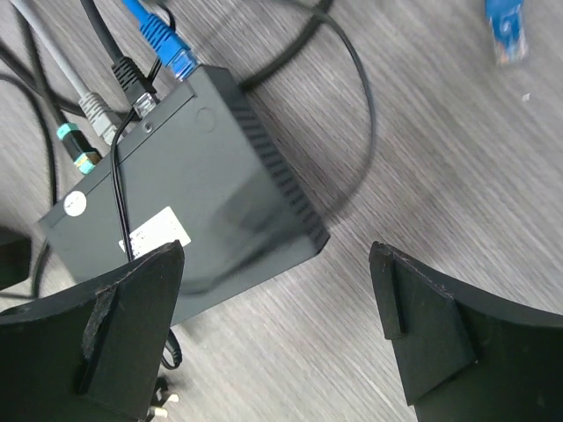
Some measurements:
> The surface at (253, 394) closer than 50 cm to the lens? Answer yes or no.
Yes.
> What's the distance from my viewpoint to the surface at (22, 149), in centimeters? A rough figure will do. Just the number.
25
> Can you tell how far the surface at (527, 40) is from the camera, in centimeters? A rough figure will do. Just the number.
16
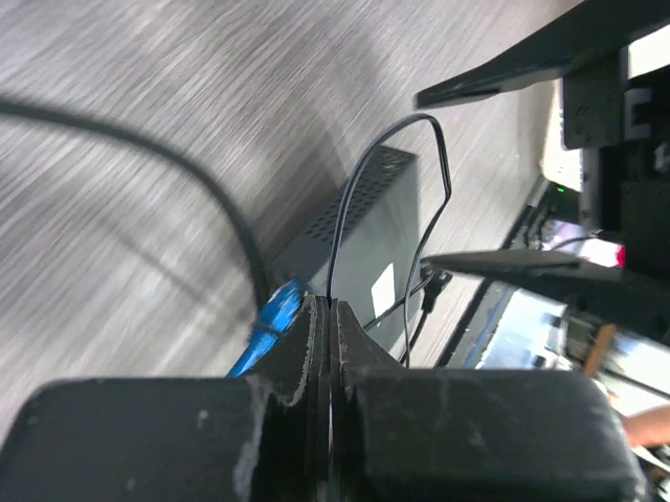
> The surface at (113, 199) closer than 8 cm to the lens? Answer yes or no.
No.
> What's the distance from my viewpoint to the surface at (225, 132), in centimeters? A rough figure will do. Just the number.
19
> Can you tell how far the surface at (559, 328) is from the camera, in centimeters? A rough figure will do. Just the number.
101
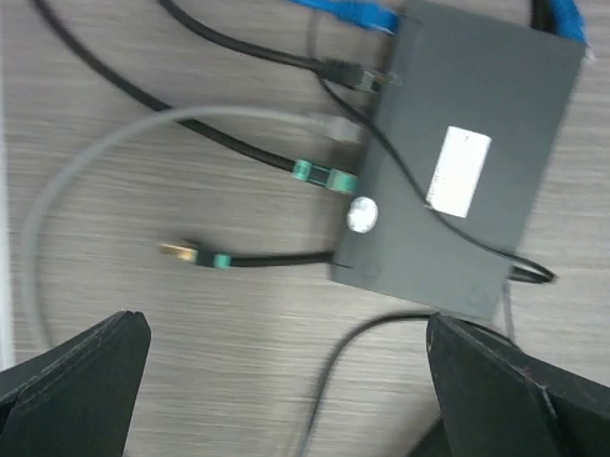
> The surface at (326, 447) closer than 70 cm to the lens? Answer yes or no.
Yes.
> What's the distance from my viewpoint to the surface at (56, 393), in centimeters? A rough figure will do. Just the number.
9
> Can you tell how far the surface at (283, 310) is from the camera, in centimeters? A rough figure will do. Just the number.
32
